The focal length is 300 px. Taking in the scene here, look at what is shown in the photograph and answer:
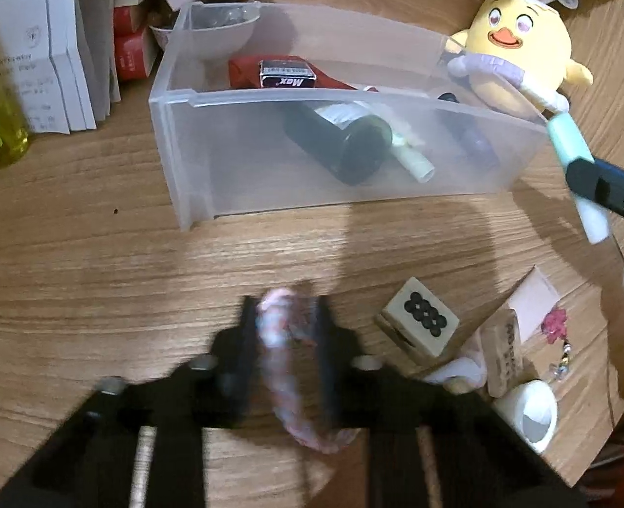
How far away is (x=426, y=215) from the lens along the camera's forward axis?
183mm

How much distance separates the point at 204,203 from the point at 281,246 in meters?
0.04

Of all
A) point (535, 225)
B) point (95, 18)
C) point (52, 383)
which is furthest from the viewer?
point (535, 225)

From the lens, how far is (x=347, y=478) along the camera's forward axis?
0.10 meters

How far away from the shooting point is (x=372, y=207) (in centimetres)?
17.6

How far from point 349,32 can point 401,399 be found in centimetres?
26.8

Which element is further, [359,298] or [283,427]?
[359,298]

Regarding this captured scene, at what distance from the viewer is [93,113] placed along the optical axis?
0.16 meters

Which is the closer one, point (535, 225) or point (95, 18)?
point (95, 18)

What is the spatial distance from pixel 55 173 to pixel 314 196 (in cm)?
18.0

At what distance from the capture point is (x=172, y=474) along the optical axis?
0.137ft

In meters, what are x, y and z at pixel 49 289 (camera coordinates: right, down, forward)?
(-0.133, 0.022, 0.109)

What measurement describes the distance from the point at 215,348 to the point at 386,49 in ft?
0.93

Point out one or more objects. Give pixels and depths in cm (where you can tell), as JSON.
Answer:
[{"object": "pink braided bracelet", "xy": [302, 383]}, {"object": "dark bottle", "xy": [345, 138], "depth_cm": 12.3}]

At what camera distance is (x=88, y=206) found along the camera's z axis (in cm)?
13.9

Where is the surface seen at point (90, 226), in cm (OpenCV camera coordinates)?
(-12.2, -1.3, 13.3)

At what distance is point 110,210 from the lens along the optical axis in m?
0.14

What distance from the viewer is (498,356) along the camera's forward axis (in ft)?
0.36
